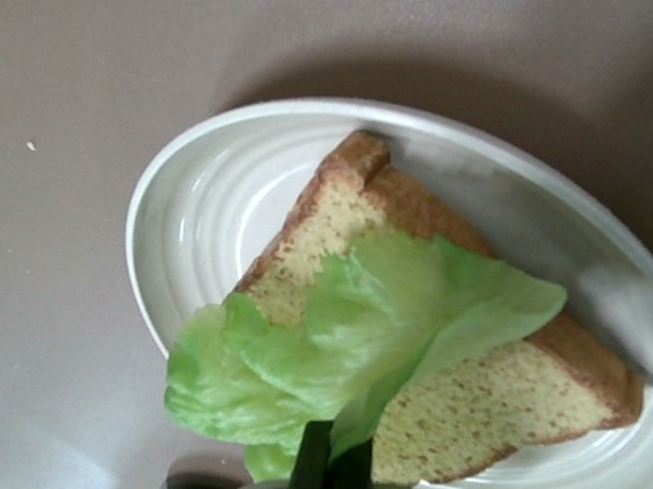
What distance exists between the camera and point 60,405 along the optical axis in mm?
425

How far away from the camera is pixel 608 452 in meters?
0.193

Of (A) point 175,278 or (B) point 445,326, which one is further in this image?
(A) point 175,278

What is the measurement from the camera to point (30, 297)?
0.345 m

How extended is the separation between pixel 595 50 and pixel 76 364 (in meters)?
0.338

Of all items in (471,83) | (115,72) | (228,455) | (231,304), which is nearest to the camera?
(471,83)

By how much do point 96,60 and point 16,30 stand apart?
3.5 cm

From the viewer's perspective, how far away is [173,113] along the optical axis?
210mm

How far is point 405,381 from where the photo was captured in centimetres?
14.8

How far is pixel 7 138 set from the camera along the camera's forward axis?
0.263m

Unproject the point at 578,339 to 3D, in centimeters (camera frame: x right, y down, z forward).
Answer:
(7.0, 2.7, 16.4)

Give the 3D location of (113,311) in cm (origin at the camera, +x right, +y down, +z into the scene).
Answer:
(-10.5, 3.3, 31.2)

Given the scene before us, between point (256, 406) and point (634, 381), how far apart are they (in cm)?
10.6

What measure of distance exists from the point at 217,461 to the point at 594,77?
0.315 meters

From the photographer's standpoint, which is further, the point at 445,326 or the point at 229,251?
the point at 229,251

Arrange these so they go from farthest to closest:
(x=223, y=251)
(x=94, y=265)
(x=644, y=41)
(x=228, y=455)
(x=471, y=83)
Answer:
(x=228, y=455) → (x=94, y=265) → (x=223, y=251) → (x=471, y=83) → (x=644, y=41)

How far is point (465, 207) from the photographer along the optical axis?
168mm

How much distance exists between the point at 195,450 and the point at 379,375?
255 mm

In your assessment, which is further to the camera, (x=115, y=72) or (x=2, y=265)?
(x=2, y=265)

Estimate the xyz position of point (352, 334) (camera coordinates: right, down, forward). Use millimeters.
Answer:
(7, 23, 154)

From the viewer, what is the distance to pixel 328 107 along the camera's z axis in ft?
0.487

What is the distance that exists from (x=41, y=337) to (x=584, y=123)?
1.095ft

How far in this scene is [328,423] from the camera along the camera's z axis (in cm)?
15.7
